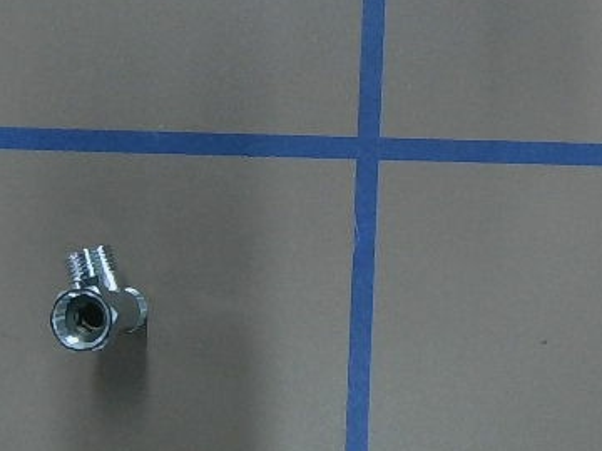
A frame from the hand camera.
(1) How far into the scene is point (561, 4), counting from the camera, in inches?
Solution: 13.2 inches
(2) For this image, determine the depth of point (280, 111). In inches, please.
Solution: 13.6 inches
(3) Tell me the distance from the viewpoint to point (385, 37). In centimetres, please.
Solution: 34.1 centimetres
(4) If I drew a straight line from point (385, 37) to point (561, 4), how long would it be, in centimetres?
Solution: 7.8 centimetres
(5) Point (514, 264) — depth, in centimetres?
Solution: 33.9 centimetres
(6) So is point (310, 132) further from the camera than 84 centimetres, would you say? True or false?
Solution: false
